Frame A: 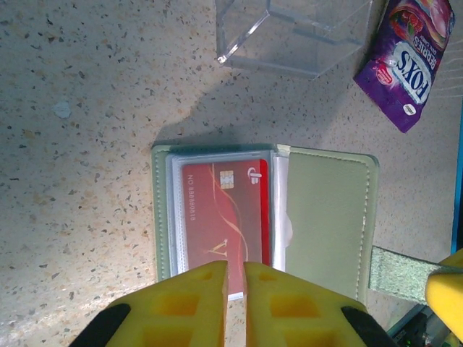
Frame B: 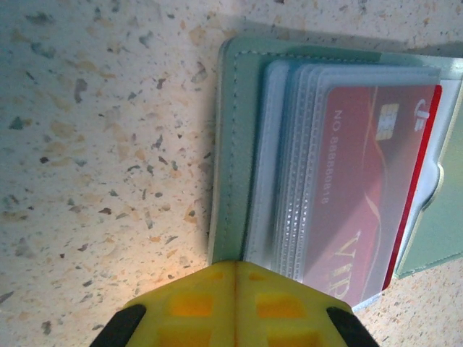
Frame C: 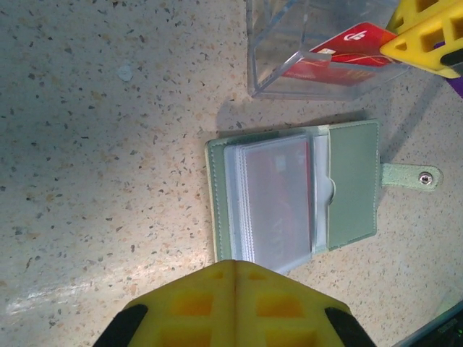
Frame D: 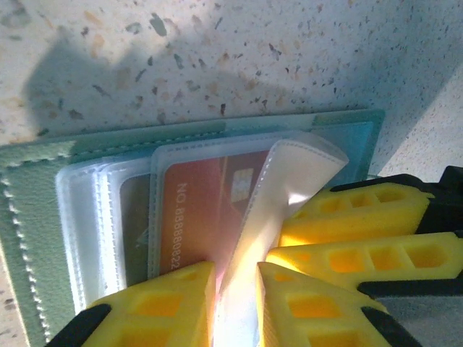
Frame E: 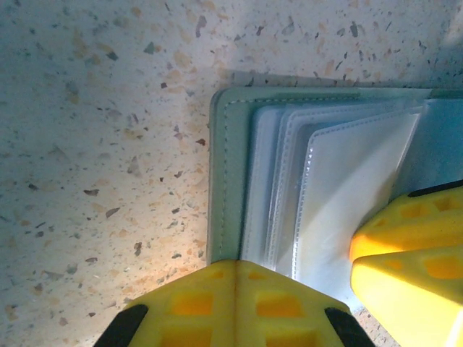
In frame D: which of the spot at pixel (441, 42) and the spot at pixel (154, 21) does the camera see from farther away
Of the spot at pixel (441, 42) and the spot at pixel (154, 21), the camera is farther from the spot at pixel (441, 42).
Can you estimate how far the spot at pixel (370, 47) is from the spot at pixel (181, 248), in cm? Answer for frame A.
The real-world distance between the spot at pixel (181, 248) and the spot at pixel (370, 47) is approximately 28.9cm.
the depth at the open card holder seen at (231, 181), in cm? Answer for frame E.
The open card holder seen at (231, 181) has a depth from the camera of 8.1cm.
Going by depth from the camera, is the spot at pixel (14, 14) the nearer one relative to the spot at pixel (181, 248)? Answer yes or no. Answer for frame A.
Yes
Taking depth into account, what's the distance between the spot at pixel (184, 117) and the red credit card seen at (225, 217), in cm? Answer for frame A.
The spot at pixel (184, 117) and the red credit card seen at (225, 217) are 6.7cm apart.
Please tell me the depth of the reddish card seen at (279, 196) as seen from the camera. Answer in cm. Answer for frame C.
The scene depth at the reddish card seen at (279, 196) is 18.8cm.
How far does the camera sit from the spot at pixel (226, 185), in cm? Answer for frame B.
From the lens, the spot at pixel (226, 185) is about 7.9cm away.
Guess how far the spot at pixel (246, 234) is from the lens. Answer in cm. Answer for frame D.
The picture puts the spot at pixel (246, 234) at a depth of 10.4cm.
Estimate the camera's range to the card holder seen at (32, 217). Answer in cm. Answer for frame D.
Seen from the camera, the card holder seen at (32, 217) lies at a depth of 6.2cm.
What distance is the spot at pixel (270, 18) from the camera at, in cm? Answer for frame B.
The spot at pixel (270, 18) appears at a camera distance of 7.3cm.
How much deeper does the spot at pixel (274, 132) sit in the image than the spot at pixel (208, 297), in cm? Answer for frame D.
The difference in camera distance, the spot at pixel (274, 132) minus the spot at pixel (208, 297), is 2.6cm.
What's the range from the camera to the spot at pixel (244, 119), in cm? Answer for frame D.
The depth of the spot at pixel (244, 119) is 9.2cm.
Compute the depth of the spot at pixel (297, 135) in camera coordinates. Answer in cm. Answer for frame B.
Seen from the camera, the spot at pixel (297, 135) lies at a depth of 7.3cm.
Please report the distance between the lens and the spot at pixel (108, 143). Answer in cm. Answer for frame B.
The spot at pixel (108, 143) has a depth from the camera of 6.6cm.
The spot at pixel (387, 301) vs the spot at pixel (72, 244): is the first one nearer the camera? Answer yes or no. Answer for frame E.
No
